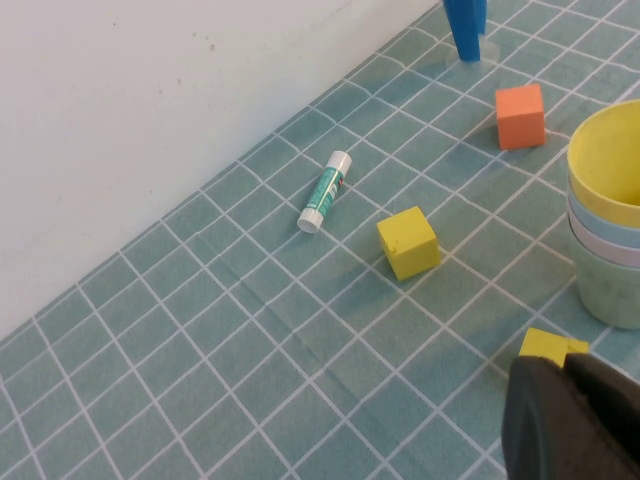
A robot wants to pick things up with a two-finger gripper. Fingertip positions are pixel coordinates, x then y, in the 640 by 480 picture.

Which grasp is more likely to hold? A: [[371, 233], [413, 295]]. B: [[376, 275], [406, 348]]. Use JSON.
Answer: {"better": "A", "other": "slips"}

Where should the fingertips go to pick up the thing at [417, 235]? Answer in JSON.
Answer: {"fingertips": [[377, 268], [446, 238]]}

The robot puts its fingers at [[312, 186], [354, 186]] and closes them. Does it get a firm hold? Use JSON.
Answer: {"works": true}

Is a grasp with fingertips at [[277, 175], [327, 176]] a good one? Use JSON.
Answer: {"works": false, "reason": "finger_hits_object"}

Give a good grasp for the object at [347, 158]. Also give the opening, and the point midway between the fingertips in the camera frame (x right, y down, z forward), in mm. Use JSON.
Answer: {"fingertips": [[309, 193], [348, 197]], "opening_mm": 39, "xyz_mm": [6, -44, 542]}

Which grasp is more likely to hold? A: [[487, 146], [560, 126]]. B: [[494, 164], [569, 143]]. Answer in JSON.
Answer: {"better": "A", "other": "slips"}

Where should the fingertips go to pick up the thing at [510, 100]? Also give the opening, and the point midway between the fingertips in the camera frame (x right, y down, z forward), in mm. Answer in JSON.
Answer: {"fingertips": [[485, 129], [556, 121]], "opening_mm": 57, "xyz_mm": [168, -102, 519]}

